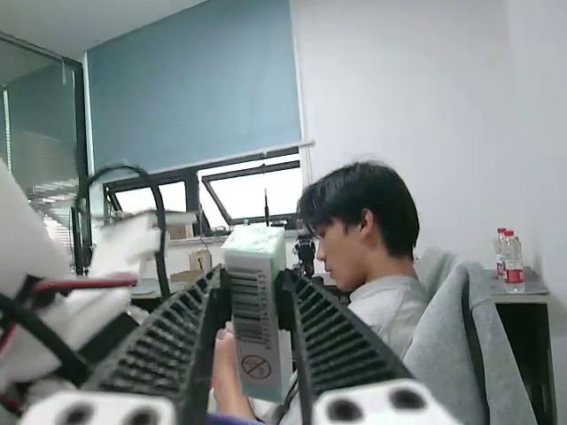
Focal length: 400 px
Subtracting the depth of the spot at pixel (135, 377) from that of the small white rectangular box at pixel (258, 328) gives 0.2 ft.
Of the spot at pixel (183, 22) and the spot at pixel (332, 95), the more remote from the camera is the spot at pixel (183, 22).
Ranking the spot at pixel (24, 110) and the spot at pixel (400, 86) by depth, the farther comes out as the spot at pixel (24, 110).
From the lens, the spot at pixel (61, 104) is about 9.9 ft away.
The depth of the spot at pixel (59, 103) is 9.8 ft.
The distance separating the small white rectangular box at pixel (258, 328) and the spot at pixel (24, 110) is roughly 11.0 ft.
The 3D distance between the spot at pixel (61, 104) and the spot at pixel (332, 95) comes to 7.0 ft.
